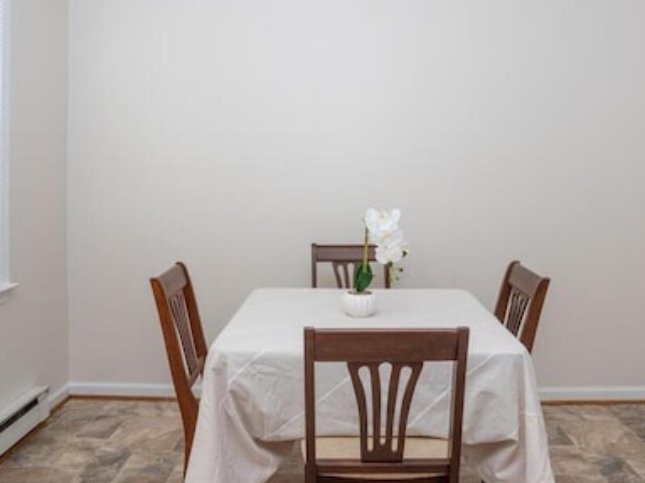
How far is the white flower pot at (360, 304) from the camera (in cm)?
221.9
